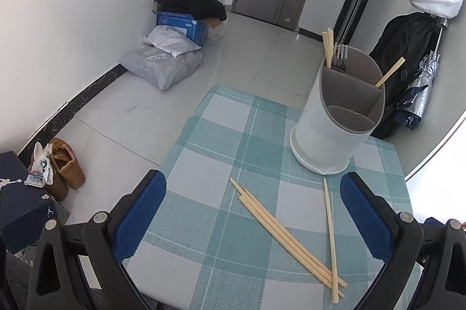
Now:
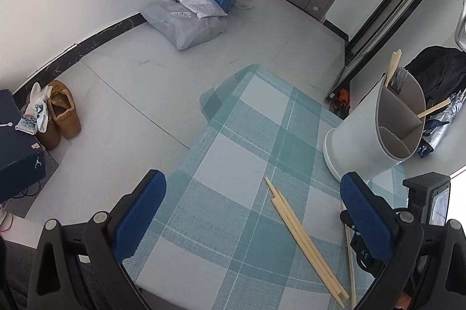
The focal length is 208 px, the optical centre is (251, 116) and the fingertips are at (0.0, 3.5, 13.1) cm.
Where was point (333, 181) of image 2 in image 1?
[307, 172]
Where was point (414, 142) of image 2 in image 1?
[379, 113]
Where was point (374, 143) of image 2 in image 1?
[328, 123]
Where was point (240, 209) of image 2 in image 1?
[208, 209]
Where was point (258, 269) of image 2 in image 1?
[233, 263]
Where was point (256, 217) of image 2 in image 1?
[225, 215]
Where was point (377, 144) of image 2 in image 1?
[330, 123]
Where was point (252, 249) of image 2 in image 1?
[225, 244]
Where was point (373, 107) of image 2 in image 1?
[317, 89]
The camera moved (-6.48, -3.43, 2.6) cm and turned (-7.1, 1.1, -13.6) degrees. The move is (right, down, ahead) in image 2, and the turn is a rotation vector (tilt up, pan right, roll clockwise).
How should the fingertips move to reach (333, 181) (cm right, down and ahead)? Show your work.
Same point in image 1: (307, 172)
Lens distortion: too large to triangulate
Estimated depth ~ 29.5 cm
Right of the camera ~ 12.8 cm
Down from the camera ~ 10.1 cm
From the fingertips = (right, down, depth) - fingertips = (12.8, 10.1, 29.5) - (0.0, 3.5, 13.1) = (12.8, 6.6, 16.4) cm
Would the fingertips close on that exact spot? no
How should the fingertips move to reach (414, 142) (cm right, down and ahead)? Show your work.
Same point in image 1: (379, 113)
Lens distortion: too large to triangulate
Estimated depth ~ 24.0 cm
Right of the camera ~ 24.5 cm
Down from the camera ~ 4.0 cm
From the fingertips = (right, down, depth) - fingertips = (24.5, 4.0, 24.0) - (0.0, 3.5, 13.1) = (24.5, 0.5, 10.9) cm
Would the fingertips close on that exact spot? no
